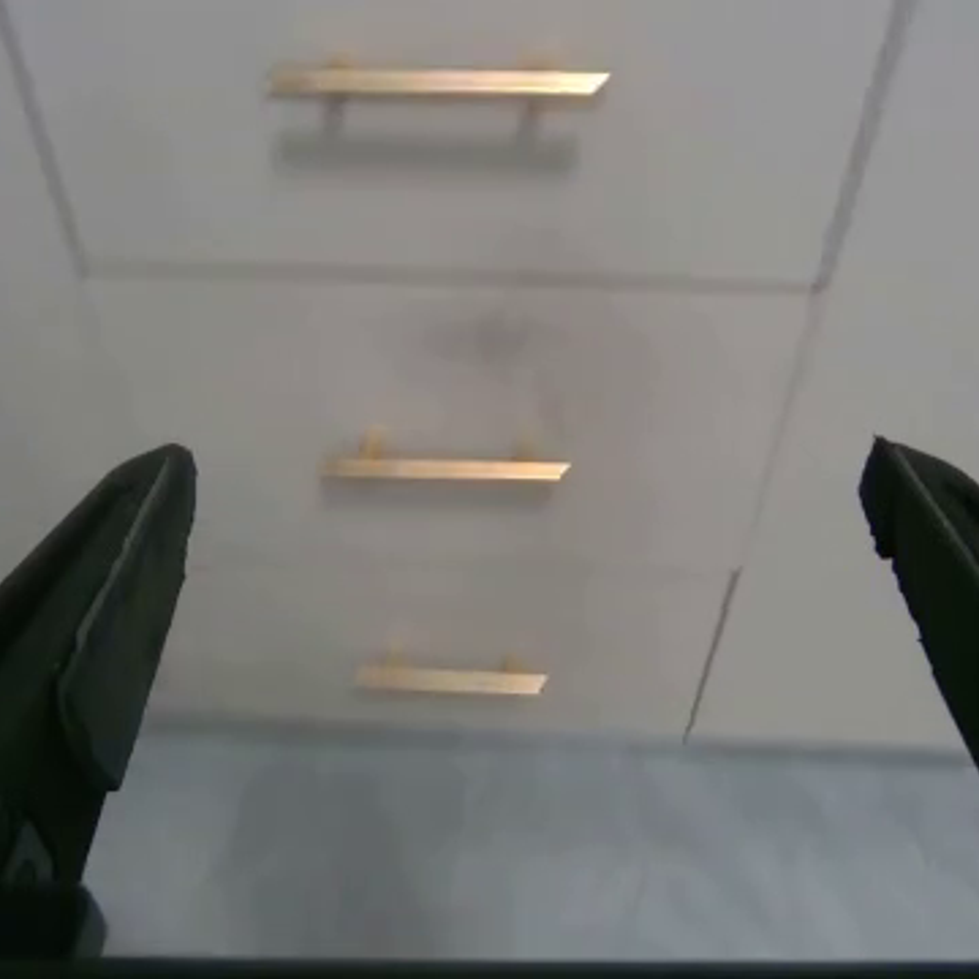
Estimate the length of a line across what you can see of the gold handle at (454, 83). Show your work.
Actual size ~ 15.8 cm
Edges: (270, 81), (602, 85)
Apparent size = sqrt((602 - 270)**2 + (85 - 81)**2) = 332 px
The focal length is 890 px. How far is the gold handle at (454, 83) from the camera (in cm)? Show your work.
Depth = focal length * actual size / apparent size = 890 * 15.8 / 332 = 42.4 cm
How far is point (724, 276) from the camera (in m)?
0.50
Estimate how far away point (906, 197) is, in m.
0.46
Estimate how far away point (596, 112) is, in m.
0.43
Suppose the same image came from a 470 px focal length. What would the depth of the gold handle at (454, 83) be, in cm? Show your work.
Depth = focal length * actual size / apparent size = 470 * 15.8 / 332 = 22.4 cm
